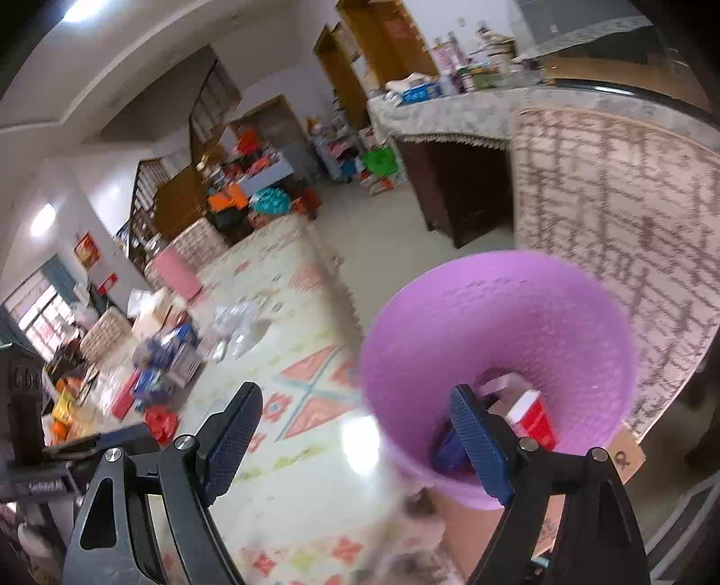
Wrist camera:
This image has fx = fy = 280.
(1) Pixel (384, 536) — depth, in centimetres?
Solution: 12.4 cm
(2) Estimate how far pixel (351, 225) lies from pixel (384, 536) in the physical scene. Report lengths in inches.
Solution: 100.6 in
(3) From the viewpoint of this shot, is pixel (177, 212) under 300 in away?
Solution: Yes
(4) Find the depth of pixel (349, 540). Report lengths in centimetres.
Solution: 12.8 cm
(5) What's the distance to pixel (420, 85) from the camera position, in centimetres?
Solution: 92.2 cm
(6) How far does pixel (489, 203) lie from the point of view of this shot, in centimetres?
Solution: 143.7 cm
